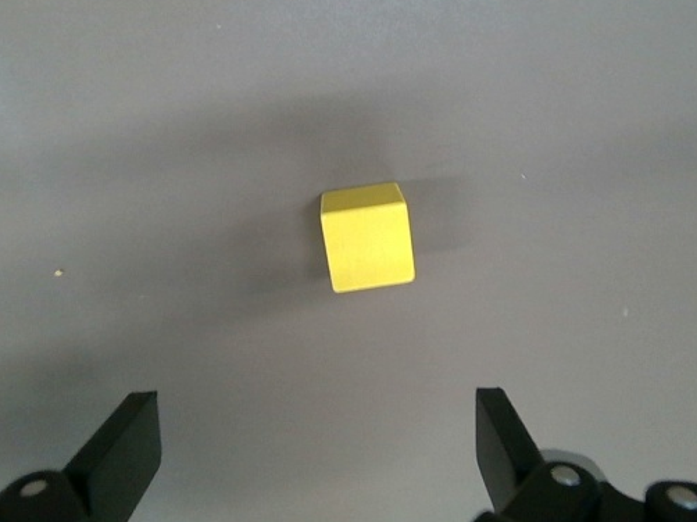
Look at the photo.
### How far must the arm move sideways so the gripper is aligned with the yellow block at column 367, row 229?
20 millimetres right.

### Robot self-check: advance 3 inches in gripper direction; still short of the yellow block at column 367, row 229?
Yep.

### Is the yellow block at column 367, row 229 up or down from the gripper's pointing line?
Up.

